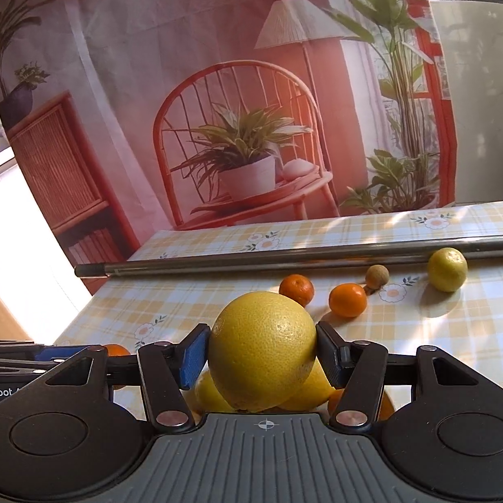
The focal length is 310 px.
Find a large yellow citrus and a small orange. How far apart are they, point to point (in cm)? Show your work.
Large yellow citrus: at (261, 343), depth ≈ 11.4 cm
Small orange: at (348, 299), depth ≈ 29.5 cm
Offset across the image ≈ 8.6 cm
Depth offset = 29.5 − 11.4 = 18.1 cm
Straight-line distance = √(offset across the image² + depth offset²) = √(8.6² + 18.1²) = 20.0 cm
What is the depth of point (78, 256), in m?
0.682
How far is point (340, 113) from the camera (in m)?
0.702
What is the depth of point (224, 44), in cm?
55.1
